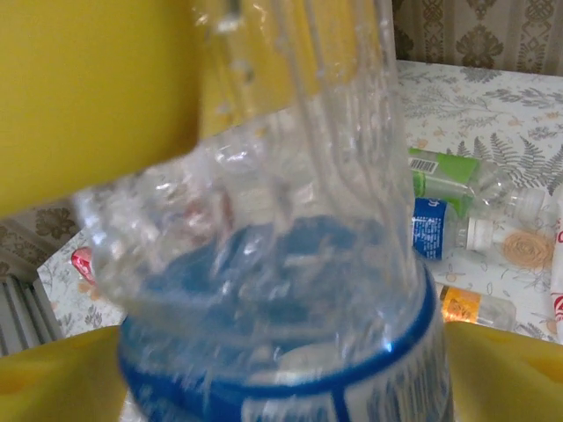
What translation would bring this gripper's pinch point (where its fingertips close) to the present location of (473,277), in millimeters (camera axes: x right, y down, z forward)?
(187, 31, 245)

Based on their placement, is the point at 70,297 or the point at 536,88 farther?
the point at 70,297

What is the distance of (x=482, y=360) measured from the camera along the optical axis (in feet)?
0.25

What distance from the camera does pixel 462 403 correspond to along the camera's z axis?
8.6cm

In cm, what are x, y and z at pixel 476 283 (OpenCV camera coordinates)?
(18.8, 7.1, 33.3)

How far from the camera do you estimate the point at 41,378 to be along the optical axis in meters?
0.07

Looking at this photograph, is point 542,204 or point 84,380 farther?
point 542,204

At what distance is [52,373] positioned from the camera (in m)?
0.07

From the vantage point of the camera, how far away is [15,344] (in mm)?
526

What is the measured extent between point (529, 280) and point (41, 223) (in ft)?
2.55

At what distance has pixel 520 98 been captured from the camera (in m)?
0.46

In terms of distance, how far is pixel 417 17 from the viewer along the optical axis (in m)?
0.55

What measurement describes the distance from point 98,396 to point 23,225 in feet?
2.34

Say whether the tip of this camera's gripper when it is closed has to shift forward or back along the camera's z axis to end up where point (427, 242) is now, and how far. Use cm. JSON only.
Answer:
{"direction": "forward", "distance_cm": 23.1}

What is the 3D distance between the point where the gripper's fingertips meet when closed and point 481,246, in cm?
29.2

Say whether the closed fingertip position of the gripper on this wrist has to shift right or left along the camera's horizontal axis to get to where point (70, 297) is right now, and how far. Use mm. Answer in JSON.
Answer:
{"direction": "left", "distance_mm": 343}

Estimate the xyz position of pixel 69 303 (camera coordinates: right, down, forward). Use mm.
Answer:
(-339, 147, 536)

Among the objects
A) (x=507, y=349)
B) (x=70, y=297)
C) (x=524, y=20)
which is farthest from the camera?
(x=70, y=297)

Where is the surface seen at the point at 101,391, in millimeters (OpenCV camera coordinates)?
(-43, 43, 80)

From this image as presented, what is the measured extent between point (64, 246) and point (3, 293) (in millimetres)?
131

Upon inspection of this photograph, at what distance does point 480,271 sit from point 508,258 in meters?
0.03

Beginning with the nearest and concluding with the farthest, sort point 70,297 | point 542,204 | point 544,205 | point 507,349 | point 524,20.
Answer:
1. point 507,349
2. point 542,204
3. point 544,205
4. point 524,20
5. point 70,297

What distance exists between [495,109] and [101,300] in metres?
0.63

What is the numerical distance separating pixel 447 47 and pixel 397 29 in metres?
0.09

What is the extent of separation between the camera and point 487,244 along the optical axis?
0.32 m

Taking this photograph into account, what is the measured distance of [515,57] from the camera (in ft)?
1.62

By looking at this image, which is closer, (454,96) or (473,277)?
(473,277)
